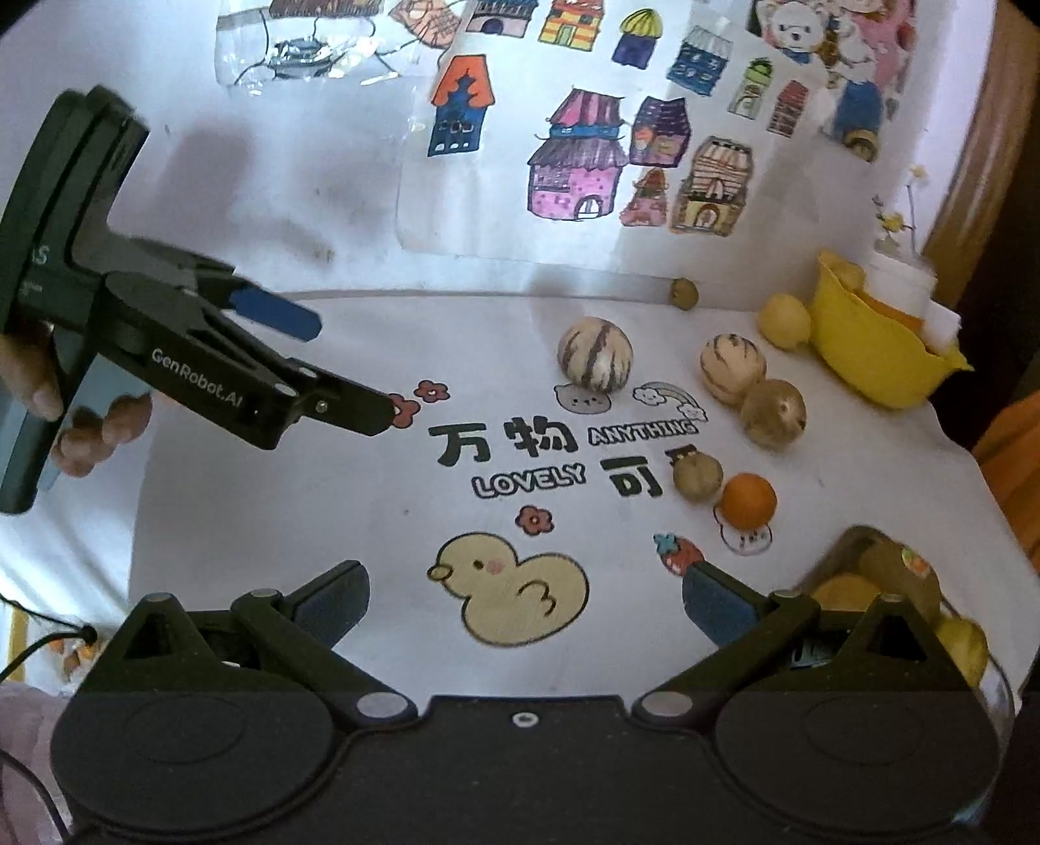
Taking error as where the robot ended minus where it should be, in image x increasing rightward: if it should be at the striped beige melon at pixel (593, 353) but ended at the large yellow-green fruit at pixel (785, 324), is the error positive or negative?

positive

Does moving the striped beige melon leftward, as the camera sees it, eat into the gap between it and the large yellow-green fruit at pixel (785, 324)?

no

